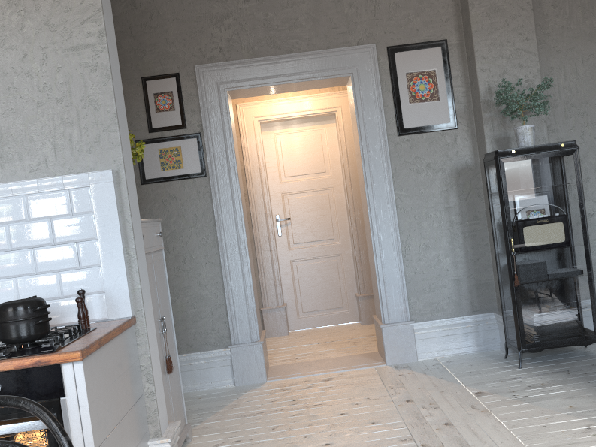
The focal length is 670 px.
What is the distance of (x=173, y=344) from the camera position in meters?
3.81

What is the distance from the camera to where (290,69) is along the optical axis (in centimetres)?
496

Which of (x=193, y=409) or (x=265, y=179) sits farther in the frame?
(x=265, y=179)

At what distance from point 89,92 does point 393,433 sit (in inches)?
89.6

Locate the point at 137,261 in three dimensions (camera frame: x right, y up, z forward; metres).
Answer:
(-0.72, -0.17, 3.03)

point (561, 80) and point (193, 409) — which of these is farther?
point (561, 80)

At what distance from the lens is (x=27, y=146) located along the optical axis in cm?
301

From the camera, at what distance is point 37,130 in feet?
9.87

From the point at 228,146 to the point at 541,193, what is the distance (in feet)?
7.36

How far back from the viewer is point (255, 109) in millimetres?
6776

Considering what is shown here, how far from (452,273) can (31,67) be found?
10.8 feet

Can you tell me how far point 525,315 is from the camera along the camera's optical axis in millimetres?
4395

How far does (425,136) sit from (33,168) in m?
2.95

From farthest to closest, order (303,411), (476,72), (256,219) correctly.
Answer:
1. (256,219)
2. (476,72)
3. (303,411)

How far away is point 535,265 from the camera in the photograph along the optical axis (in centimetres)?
439

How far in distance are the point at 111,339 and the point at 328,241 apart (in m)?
4.50

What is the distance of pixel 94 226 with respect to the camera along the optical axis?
9.76ft

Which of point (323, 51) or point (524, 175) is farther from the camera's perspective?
point (323, 51)

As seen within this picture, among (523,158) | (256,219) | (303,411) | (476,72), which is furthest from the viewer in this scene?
(256,219)

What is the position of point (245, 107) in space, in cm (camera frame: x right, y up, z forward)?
(-53, 118, 678)

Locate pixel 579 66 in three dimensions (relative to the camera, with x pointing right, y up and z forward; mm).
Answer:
(2130, 1190, 4998)

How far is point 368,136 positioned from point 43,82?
2579mm

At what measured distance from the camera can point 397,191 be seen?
500 centimetres
